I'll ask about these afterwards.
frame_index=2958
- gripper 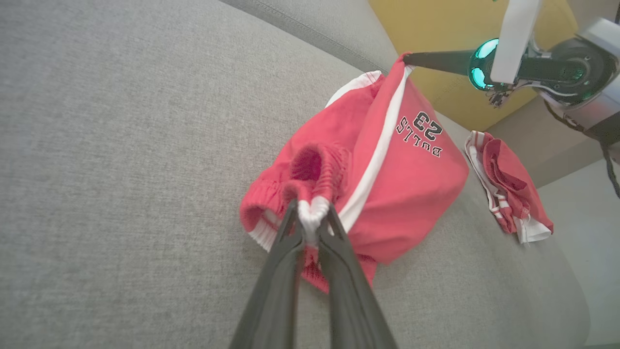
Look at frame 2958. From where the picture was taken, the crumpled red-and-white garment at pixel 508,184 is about thirty-four centimetres away.
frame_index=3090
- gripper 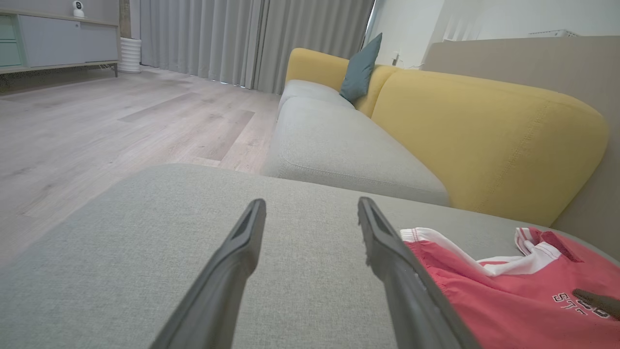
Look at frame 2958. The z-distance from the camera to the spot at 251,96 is twenty centimetres.
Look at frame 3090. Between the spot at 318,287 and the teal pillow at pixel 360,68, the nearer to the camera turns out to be the spot at 318,287.
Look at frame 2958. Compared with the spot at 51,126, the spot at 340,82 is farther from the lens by nineteen centimetres.
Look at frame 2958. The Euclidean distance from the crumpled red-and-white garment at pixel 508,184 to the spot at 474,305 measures twenty-one centimetres.
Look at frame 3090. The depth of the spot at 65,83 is one hundred eighty-three centimetres.
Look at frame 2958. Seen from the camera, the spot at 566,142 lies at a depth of sixty-one centimetres.
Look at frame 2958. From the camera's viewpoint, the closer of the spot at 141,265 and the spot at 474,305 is the spot at 141,265.
